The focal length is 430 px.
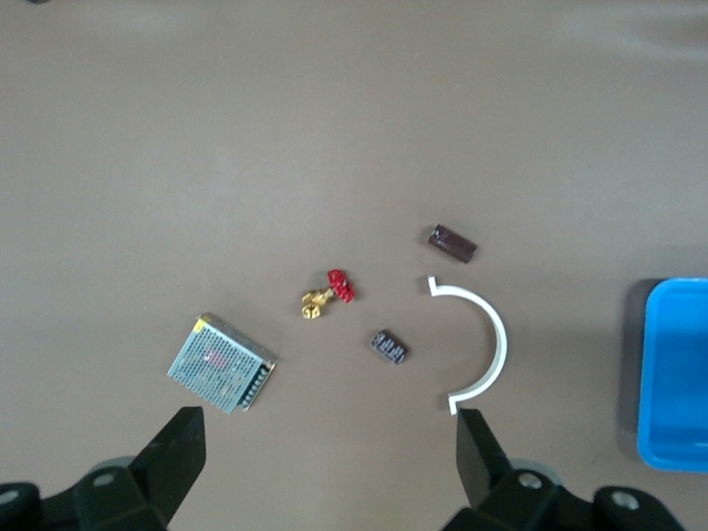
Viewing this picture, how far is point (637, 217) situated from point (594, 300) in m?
0.127

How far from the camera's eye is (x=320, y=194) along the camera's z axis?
61.6cm

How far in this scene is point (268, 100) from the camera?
609 mm

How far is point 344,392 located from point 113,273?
0.396 metres

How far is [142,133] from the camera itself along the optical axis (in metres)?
0.628

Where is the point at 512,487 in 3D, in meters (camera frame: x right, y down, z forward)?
(0.037, 0.052, 0.103)

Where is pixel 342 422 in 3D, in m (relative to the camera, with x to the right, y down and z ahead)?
(-0.023, 0.229, 0.645)

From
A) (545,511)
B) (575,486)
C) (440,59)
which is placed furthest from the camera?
(575,486)

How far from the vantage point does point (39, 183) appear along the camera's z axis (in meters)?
0.647

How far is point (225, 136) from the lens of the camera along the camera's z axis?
61.9cm

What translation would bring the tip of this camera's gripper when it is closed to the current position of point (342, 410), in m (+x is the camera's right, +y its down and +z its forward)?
(-0.012, 0.149, 0.479)

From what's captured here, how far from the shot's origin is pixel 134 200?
25.13 inches

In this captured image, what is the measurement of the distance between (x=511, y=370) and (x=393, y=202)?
294mm

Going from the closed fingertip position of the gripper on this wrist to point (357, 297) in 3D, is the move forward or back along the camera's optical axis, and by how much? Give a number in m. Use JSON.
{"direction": "forward", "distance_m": 0.461}

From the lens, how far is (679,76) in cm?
56.4

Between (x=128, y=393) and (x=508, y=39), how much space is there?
0.763 metres

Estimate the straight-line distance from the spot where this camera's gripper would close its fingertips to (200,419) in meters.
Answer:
0.048

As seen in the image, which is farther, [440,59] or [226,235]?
[226,235]

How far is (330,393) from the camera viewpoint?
2.108ft

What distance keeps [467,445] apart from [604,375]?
0.571 m

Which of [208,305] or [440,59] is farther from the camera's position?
[208,305]

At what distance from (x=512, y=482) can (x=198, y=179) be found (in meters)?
0.618

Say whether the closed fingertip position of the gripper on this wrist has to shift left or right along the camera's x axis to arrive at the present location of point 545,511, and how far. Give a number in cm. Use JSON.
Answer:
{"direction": "right", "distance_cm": 5.2}

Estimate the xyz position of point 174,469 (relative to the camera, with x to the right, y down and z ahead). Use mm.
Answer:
(-54, 59, 126)

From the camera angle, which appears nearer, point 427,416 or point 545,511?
point 545,511

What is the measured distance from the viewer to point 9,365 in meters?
0.679

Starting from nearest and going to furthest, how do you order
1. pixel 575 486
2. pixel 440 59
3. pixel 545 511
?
1. pixel 545 511
2. pixel 440 59
3. pixel 575 486
